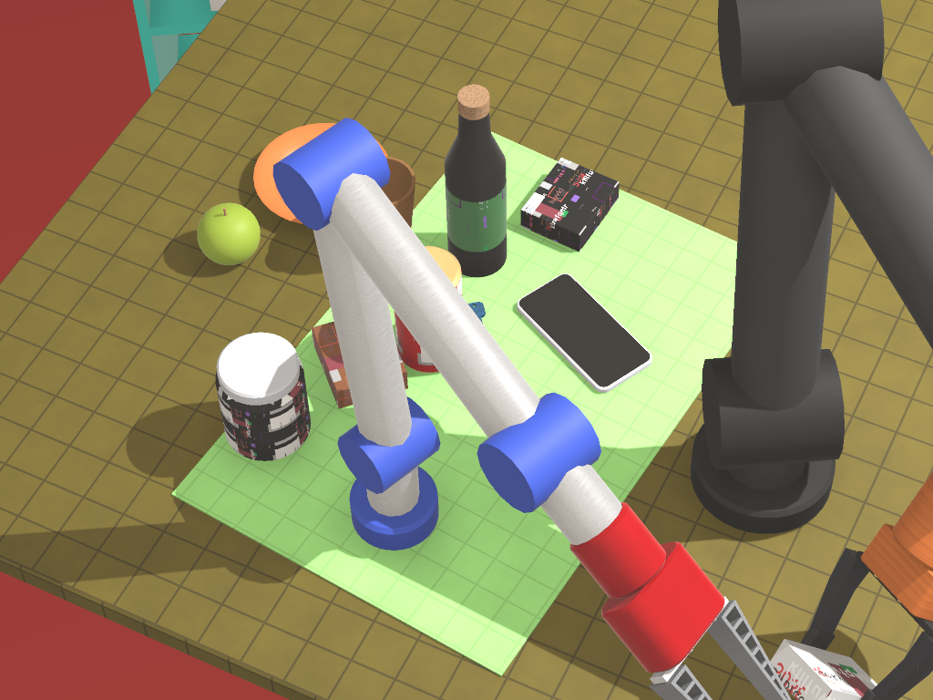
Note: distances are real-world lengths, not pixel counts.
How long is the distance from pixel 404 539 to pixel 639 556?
1.380 feet

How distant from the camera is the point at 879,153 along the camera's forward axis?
1.613 meters

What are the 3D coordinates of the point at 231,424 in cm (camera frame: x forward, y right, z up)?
(197.3, -21.9, -6.9)

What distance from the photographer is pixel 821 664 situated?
172.0 cm

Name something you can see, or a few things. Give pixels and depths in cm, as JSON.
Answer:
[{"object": "box", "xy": [569, 204], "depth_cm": 216.2}, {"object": "jar", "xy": [262, 396], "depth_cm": 192.8}]

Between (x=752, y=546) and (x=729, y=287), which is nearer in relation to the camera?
(x=752, y=546)

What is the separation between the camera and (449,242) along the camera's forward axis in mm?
2127

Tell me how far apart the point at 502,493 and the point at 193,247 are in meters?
0.718

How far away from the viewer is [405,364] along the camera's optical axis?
2.070 metres

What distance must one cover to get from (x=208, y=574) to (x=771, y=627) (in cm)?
51.3

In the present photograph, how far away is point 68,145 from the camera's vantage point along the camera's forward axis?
3.548m

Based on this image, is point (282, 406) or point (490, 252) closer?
point (282, 406)

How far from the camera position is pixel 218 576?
6.351ft

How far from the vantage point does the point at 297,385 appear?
1954mm

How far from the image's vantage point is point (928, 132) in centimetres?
225.3

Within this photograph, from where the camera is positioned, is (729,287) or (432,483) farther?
(729,287)

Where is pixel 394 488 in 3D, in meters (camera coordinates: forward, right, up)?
(1.891, -0.065, -0.124)

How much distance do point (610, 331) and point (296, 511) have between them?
0.362 m
